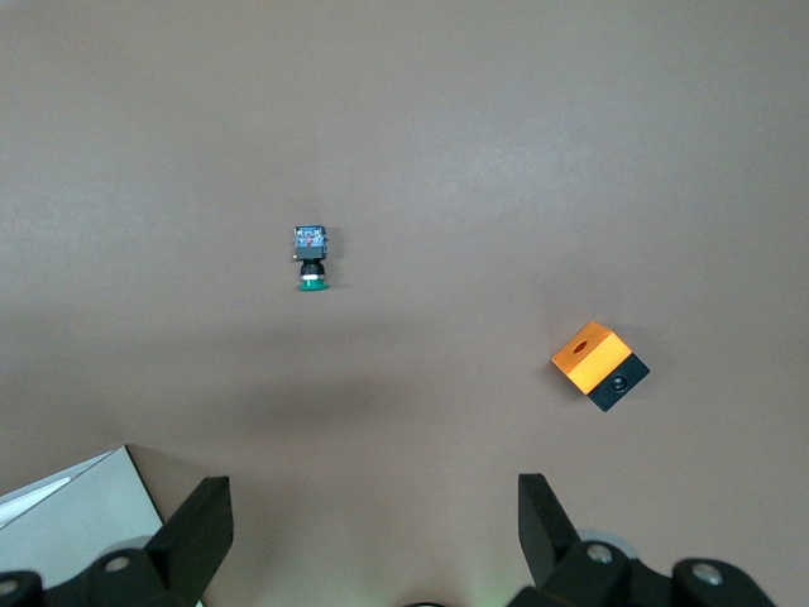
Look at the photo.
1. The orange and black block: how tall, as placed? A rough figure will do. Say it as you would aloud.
Eight centimetres
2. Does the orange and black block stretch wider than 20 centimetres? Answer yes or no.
No
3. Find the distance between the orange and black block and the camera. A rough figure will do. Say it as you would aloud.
Fifty-five centimetres
